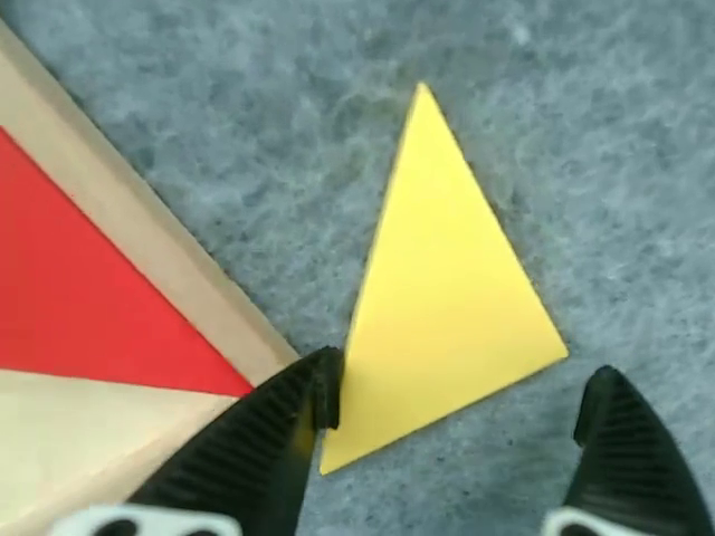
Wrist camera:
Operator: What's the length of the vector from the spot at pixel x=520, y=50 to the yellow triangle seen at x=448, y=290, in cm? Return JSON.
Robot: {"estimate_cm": 4.8}
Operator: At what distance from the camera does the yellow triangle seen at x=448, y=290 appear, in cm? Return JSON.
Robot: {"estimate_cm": 10.7}
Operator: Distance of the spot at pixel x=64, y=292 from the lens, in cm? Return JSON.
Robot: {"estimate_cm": 10.3}
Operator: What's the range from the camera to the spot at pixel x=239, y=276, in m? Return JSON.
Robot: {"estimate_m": 0.113}
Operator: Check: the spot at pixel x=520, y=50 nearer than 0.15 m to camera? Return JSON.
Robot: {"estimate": true}
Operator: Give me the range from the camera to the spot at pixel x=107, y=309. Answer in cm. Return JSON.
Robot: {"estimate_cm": 10.5}
